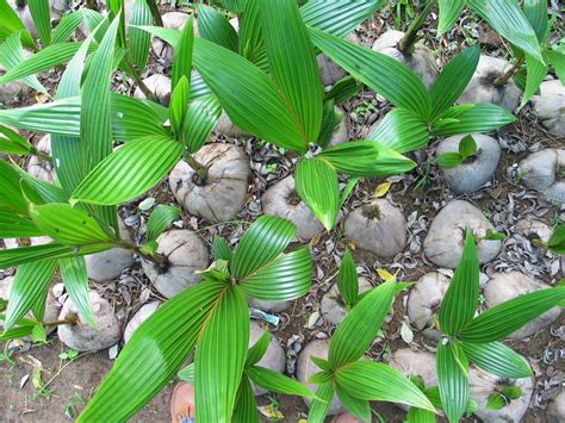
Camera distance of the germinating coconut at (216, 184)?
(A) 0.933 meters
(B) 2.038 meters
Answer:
(B)
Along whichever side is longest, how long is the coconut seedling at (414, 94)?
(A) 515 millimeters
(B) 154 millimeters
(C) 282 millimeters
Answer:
(A)
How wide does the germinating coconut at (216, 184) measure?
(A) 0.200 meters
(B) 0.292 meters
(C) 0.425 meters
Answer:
(A)
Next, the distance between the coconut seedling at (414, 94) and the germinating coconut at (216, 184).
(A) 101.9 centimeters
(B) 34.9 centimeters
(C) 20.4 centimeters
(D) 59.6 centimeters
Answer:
(D)
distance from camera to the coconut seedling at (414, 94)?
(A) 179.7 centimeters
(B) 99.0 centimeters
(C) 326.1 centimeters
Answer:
(A)
